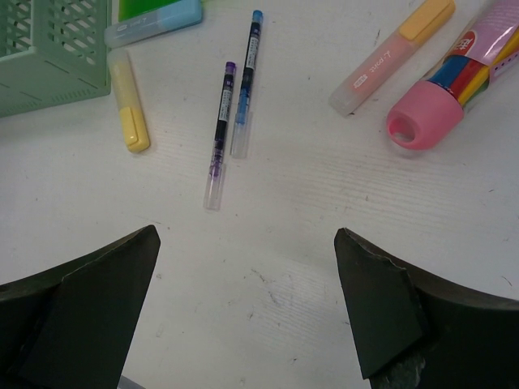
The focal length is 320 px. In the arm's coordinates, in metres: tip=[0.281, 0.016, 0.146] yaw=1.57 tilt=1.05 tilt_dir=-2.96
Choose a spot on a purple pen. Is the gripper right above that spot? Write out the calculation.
Purple pen: at (216, 170)
Spot straight below the gripper: (297, 239)
Error right in the picture ≈ -0.074 m
Error up in the picture ≈ 0.063 m
Picture right, in the arm's axes = (cos(yaw), sin(yaw)) = (cos(1.57), sin(1.57)) = (0.001, 1.000)
Picture up, in the arm's axes = (-sin(yaw), cos(yaw)) = (-1.000, 0.001)
Move = error right × picture right + error up × picture up = -0.074 × (0.001, 1.000) + 0.063 × (-1.000, 0.001) = (-0.063, -0.074) m
Goal = tip + move = (0.281, 0.016) + (-0.063, -0.074) = (0.218, -0.058) m
Distance to move = √((-0.063)² + (-0.074)²) = 0.097 m
Lined up (within 0.02 m)? 0.097 ≥ 0.02, so no
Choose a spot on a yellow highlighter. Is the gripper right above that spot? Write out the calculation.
Yellow highlighter: at (123, 81)
Spot straight below the gripper: (297, 239)
Error right in the picture ≈ -0.181 m
Error up in the picture ≈ 0.164 m
Picture right, in the arm's axes = (cos(yaw), sin(yaw)) = (cos(1.57), sin(1.57)) = (0.001, 1.000)
Picture up, in the arm's axes = (-sin(yaw), cos(yaw)) = (-1.000, 0.001)
Move = error right × picture right + error up × picture up = -0.181 × (0.001, 1.000) + 0.164 × (-1.000, 0.001) = (-0.164, -0.181) m
Goal = tip + move = (0.281, 0.016) + (-0.164, -0.181) = (0.117, -0.165) m
Distance to move = √((-0.164)² + (-0.181)²) = 0.244 m
Lined up (within 0.02 m)? 0.244 ≥ 0.02, so no
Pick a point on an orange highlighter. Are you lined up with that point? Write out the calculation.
Orange highlighter: at (433, 14)
Spot straight below the gripper: (297, 239)
Error right in the picture ≈ 0.112 m
Error up in the picture ≈ 0.173 m
Picture right, in the arm's axes = (cos(yaw), sin(yaw)) = (cos(1.57), sin(1.57)) = (0.001, 1.000)
Picture up, in the arm's axes = (-sin(yaw), cos(yaw)) = (-1.000, 0.001)
Move = error right × picture right + error up × picture up = 0.112 × (0.001, 1.000) + 0.173 × (-1.000, 0.001) = (-0.173, 0.112) m
Goal = tip + move = (0.281, 0.016) + (-0.173, 0.112) = (0.108, 0.128) m
Distance to move = √((-0.173)² + 0.112²) = 0.206 m
Lined up (within 0.02 m)? 0.206 ≥ 0.02, so no
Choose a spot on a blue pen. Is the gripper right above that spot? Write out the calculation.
Blue pen: at (240, 135)
Spot straight below the gripper: (297, 239)
Error right in the picture ≈ -0.051 m
Error up in the picture ≈ 0.094 m
Picture right, in the arm's axes = (cos(yaw), sin(yaw)) = (cos(1.57), sin(1.57)) = (0.001, 1.000)
Picture up, in the arm's axes = (-sin(yaw), cos(yaw)) = (-1.000, 0.001)
Move = error right × picture right + error up × picture up = -0.051 × (0.001, 1.000) + 0.094 × (-1.000, 0.001) = (-0.094, -0.051) m
Goal = tip + move = (0.281, 0.016) + (-0.094, -0.051) = (0.187, -0.035) m
Distance to move = √((-0.094)² + (-0.051)²) = 0.107 m
Lined up (within 0.02 m)? 0.107 ≥ 0.02, so no
